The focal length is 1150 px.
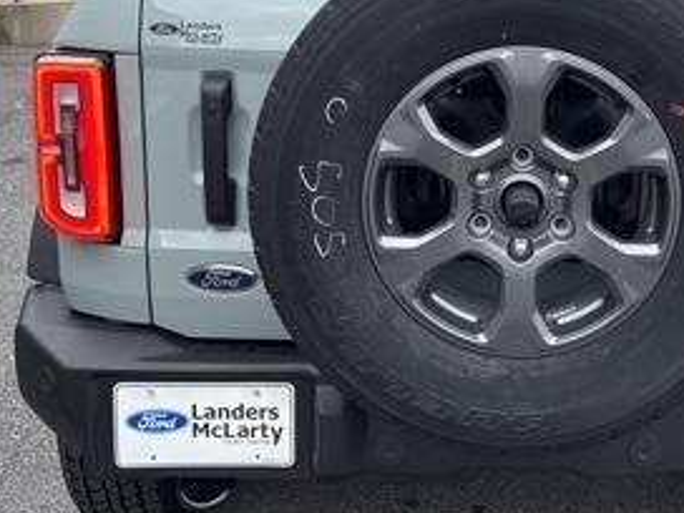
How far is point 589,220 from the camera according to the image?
1.99m

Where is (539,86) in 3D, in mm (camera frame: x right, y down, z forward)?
(334, -288, 1928)

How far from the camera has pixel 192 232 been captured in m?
2.38

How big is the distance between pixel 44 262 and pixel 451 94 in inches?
41.2

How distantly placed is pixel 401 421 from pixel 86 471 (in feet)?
3.30

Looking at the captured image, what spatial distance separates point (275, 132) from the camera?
1986mm

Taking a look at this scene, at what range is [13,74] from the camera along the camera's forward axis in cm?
1082

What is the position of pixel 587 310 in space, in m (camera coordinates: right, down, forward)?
(0.44, 0.10, 2.08)

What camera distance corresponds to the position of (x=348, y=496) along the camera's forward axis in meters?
3.22

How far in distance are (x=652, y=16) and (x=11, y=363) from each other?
2.99 metres

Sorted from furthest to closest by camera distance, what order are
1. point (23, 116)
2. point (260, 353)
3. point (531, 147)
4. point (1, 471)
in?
point (23, 116) > point (1, 471) > point (260, 353) > point (531, 147)

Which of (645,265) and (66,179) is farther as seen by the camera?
(66,179)

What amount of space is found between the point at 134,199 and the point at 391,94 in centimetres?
67

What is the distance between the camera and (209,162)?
2289 mm

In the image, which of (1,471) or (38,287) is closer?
(38,287)

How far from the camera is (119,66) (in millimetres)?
2322

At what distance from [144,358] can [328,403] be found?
1.24 feet

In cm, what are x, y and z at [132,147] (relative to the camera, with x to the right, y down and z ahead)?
(-41, -22, 236)

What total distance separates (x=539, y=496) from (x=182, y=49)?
1.63m

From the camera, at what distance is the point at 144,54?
7.54 feet

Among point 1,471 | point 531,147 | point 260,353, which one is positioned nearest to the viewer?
point 531,147

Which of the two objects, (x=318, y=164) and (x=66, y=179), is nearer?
(x=318, y=164)

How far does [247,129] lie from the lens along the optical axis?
2286 millimetres
